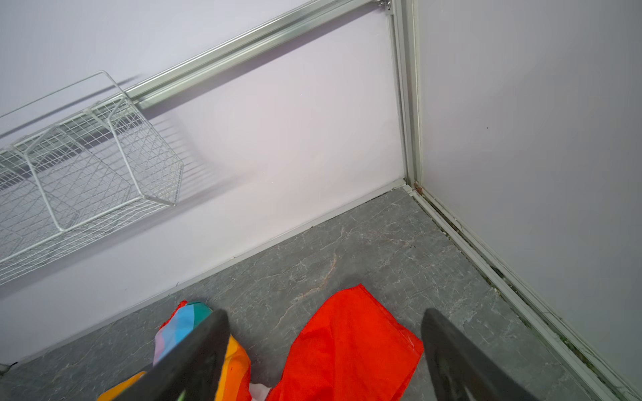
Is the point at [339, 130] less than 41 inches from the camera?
yes
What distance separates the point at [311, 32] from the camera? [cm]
35.5 centimetres
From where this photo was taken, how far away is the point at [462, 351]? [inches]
2.7 inches
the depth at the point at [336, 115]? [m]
0.438 metres
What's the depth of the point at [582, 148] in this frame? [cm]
23.3 centimetres
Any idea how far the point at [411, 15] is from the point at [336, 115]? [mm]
192 millimetres
